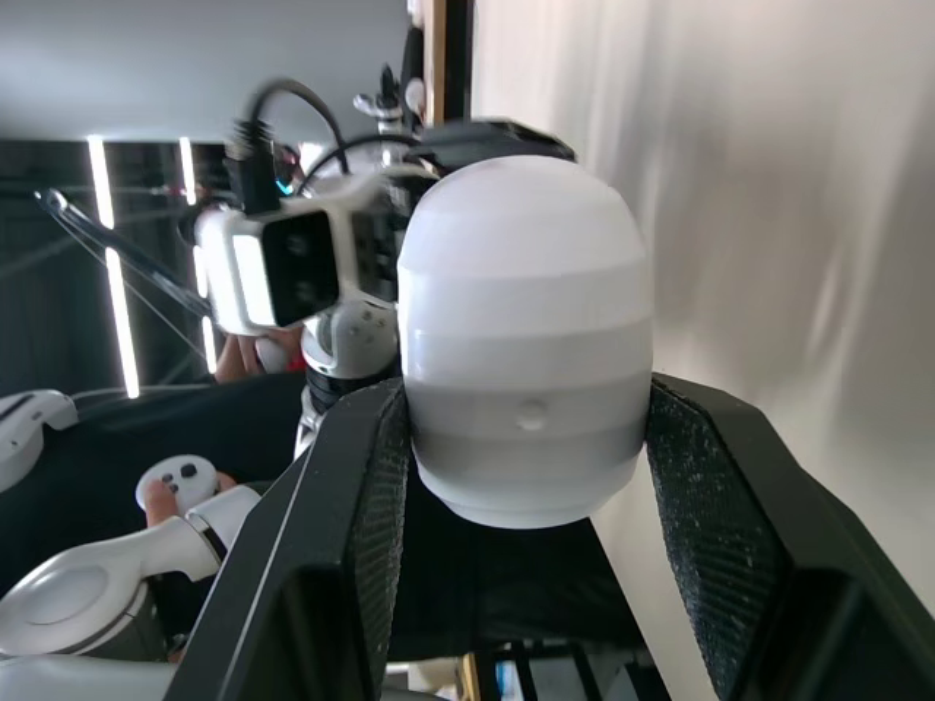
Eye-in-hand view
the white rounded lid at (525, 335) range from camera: 8.3 cm
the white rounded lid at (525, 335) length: 6.4 cm
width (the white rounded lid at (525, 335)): 4.0 cm
